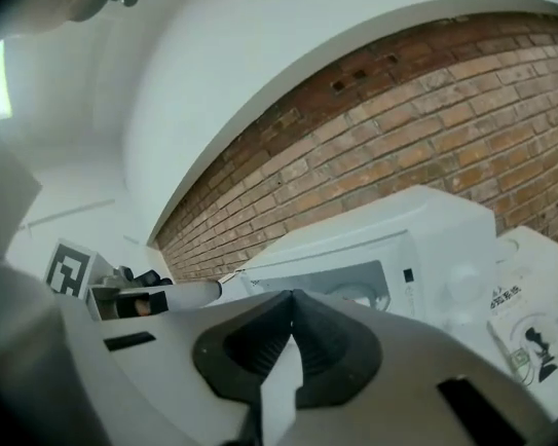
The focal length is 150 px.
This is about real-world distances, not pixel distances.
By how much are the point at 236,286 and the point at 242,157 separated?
1.687 ft

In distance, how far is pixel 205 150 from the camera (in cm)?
55.0

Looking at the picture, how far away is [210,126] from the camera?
48.8 cm

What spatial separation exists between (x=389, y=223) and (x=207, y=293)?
0.248 meters

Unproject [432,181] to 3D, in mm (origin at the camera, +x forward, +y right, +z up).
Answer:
(301, 417, 113)

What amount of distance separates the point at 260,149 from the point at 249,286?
483mm

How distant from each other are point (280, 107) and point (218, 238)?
0.737 m

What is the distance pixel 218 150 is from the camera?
601 millimetres

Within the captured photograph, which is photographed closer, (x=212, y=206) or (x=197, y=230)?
(x=212, y=206)

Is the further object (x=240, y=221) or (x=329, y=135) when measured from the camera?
(x=240, y=221)

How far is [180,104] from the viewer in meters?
0.548

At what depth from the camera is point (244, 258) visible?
2.642 ft

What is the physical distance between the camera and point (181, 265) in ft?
4.627

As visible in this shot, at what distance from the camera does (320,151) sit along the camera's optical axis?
0.452 metres

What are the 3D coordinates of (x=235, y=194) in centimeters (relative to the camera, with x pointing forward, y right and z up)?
(70.8, -20.1, 12.9)

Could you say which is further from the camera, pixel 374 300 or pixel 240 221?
pixel 240 221

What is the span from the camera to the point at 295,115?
45.7cm

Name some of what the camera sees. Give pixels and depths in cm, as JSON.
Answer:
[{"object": "microwave", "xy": [399, 236], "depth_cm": 15.8}]
